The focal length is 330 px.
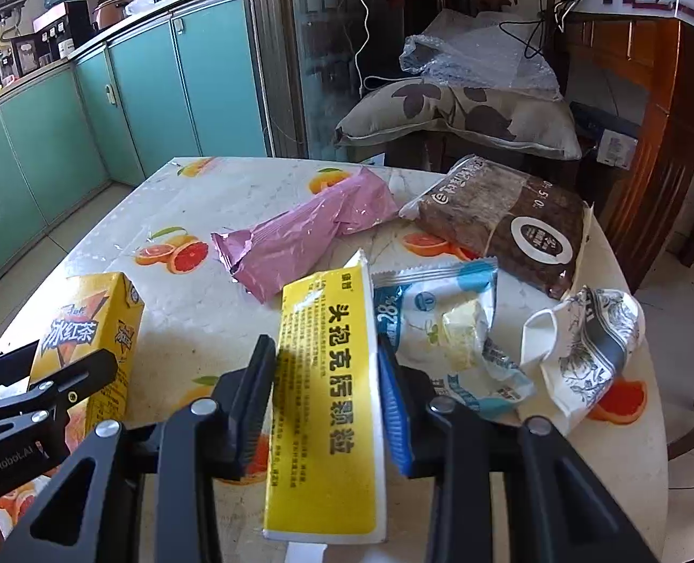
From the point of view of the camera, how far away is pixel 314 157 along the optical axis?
1.911 ft

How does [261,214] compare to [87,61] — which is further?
[87,61]

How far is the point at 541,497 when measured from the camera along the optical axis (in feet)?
0.157

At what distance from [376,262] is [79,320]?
7.94 inches

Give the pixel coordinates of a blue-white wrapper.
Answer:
(443, 331)

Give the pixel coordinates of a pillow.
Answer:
(460, 115)

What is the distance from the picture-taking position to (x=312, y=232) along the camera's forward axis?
0.765 ft

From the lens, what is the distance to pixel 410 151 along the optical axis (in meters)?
0.654

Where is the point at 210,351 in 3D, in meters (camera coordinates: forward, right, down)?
(0.189, -0.083, 0.044)

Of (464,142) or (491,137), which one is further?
(464,142)

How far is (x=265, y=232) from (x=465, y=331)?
5.86 inches

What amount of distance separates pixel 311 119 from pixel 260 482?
559 mm

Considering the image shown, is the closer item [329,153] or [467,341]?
[467,341]

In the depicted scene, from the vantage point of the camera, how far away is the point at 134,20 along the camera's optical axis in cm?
61.3

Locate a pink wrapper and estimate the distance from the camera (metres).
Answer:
(305,239), 0.230 metres

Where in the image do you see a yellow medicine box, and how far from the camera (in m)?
(326, 395), 0.100 m

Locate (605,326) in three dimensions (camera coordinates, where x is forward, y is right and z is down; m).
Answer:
(0.148, 0.151, 0.029)

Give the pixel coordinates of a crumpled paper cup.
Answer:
(590,336)

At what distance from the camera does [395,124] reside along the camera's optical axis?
0.581 m

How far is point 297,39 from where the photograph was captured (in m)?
0.409

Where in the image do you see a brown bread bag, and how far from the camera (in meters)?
(503, 218), 0.227 meters

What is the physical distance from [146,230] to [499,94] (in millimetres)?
597

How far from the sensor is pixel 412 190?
0.308 m
